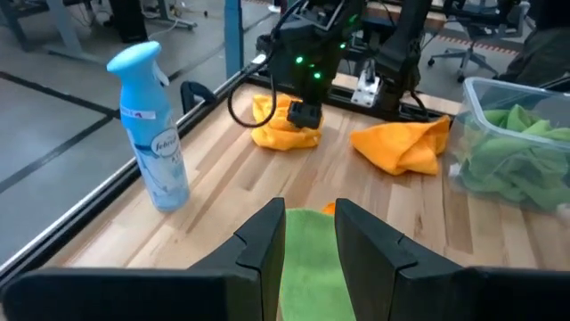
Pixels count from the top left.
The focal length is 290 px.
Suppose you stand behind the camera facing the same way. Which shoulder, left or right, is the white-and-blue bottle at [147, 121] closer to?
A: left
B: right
A
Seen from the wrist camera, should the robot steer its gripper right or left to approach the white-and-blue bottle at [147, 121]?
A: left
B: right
A
